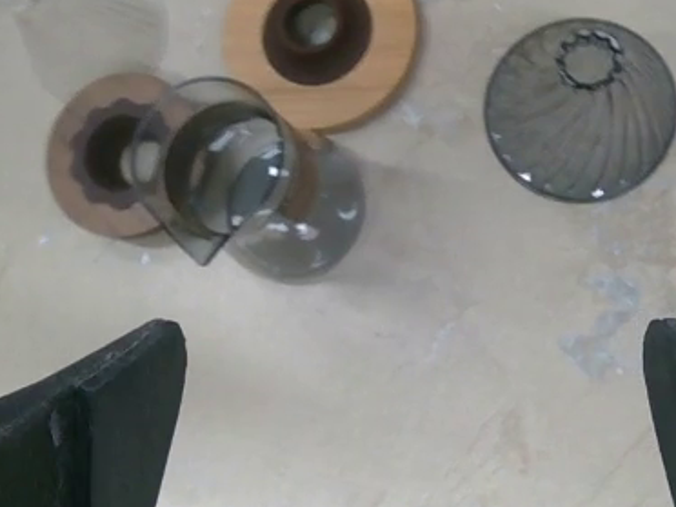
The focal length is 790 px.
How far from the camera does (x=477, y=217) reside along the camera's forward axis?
0.450 meters

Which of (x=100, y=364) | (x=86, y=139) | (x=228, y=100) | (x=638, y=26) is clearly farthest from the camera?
(x=86, y=139)

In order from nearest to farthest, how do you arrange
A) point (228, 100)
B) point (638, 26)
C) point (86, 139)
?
1. point (228, 100)
2. point (638, 26)
3. point (86, 139)

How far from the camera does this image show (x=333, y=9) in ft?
1.543

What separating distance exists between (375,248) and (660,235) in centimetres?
16.2

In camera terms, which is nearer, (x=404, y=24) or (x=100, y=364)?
(x=100, y=364)

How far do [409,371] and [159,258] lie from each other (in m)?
0.169

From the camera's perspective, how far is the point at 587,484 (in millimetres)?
417

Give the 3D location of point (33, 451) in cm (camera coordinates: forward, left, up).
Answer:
(9.6, 3.5, -2.3)

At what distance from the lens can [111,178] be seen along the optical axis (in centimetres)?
49.6

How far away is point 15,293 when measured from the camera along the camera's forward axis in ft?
1.698

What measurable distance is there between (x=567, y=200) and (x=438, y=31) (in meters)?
0.129

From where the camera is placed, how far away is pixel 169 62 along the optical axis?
1.678 ft

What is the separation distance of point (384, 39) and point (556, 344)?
0.667ft

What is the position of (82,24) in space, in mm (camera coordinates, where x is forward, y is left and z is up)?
(530, 164, 149)

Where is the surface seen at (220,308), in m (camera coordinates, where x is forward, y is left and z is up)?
(0.482, 0.069, -0.033)

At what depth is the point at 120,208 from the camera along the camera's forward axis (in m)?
0.477

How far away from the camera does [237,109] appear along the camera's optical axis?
14.58 inches

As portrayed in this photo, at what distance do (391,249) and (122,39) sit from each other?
225 millimetres

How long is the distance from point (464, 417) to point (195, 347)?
165mm

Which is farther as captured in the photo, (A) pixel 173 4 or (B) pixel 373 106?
(A) pixel 173 4

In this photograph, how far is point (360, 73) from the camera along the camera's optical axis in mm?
466

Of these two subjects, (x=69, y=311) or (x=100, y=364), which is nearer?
(x=100, y=364)
